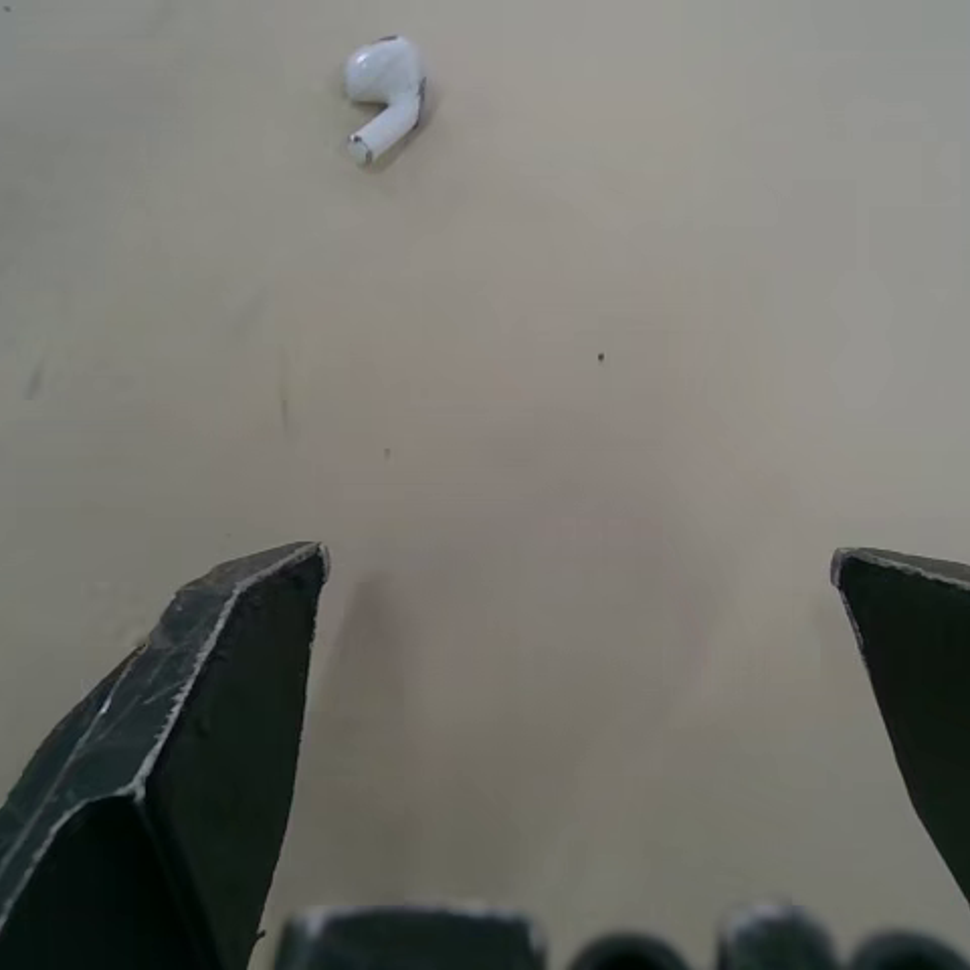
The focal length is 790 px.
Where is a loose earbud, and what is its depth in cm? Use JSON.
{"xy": [380, 91], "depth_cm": 16.6}
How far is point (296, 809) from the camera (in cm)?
10.0
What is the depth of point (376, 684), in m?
0.112
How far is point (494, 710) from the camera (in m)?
0.113
